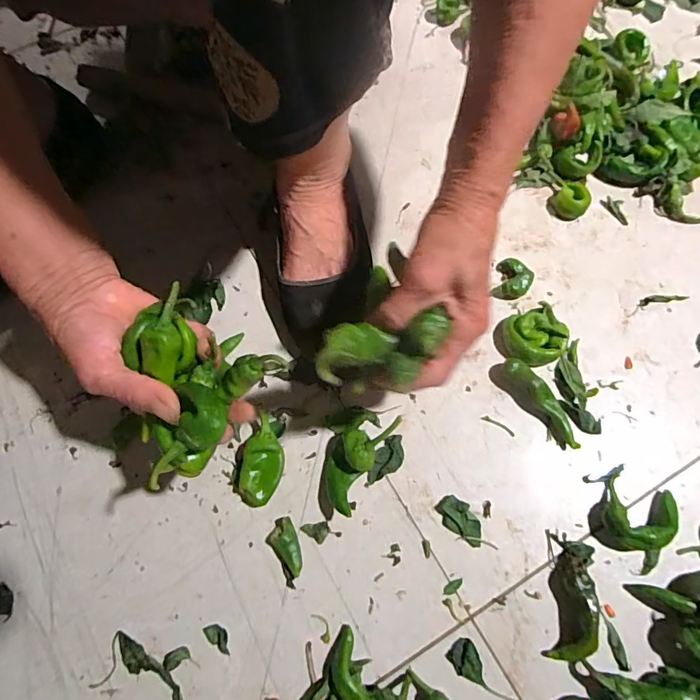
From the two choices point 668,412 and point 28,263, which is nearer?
point 28,263

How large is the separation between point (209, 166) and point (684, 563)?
582mm

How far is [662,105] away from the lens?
521 mm

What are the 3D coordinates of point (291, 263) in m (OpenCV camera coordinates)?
(-0.053, -0.078, 0.411)

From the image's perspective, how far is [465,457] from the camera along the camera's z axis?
396mm

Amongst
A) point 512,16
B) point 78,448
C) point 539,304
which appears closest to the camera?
point 512,16

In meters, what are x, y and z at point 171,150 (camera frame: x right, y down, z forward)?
(-0.202, -0.224, 0.512)

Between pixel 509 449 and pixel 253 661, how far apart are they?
0.267 m

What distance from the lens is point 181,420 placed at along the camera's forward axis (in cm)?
27.8

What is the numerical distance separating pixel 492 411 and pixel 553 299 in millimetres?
131

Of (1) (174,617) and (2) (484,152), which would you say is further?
(1) (174,617)

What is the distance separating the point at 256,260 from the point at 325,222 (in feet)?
0.305

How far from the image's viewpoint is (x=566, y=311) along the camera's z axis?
446 mm

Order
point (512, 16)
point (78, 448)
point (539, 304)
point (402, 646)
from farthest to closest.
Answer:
point (539, 304) → point (78, 448) → point (402, 646) → point (512, 16)

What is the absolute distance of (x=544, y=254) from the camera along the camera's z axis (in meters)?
0.471

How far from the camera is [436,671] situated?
340 millimetres

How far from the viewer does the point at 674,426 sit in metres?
0.407

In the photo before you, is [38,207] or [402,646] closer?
[38,207]

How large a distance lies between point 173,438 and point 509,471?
0.275m

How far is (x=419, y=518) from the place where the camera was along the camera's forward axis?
0.378 m

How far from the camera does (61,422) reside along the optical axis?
40.7 centimetres

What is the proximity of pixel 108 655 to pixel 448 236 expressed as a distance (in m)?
0.402

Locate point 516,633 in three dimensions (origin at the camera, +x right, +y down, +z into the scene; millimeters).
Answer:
(128, 218, 351)
